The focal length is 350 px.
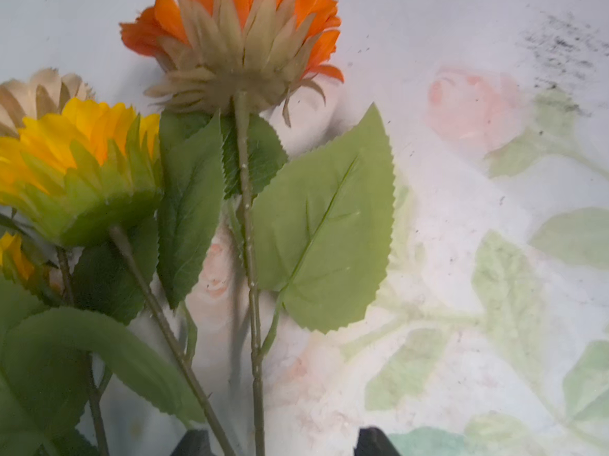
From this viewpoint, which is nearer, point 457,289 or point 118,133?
point 118,133

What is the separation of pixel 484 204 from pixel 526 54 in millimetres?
78

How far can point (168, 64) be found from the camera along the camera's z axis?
129 millimetres

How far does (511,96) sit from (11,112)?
8.74 inches

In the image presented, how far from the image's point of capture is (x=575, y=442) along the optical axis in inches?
5.75

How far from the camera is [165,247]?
152mm

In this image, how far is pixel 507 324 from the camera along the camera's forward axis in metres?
0.158

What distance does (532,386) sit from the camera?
0.152m

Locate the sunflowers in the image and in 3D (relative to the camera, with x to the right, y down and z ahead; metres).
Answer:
[242, 28], at (-0.022, -0.064, 0.120)

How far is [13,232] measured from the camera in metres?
0.157

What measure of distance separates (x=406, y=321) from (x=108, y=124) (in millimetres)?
150

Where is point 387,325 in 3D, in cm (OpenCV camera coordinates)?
(3.8, 4.3, 16.4)

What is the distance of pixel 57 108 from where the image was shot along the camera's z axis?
0.136 m

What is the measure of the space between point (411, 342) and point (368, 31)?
0.157 metres

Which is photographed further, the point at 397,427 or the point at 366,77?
the point at 366,77

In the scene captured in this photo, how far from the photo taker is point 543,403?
0.150 meters

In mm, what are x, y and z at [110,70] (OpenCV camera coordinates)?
(-127, -96, 221)

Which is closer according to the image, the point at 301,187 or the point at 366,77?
the point at 301,187
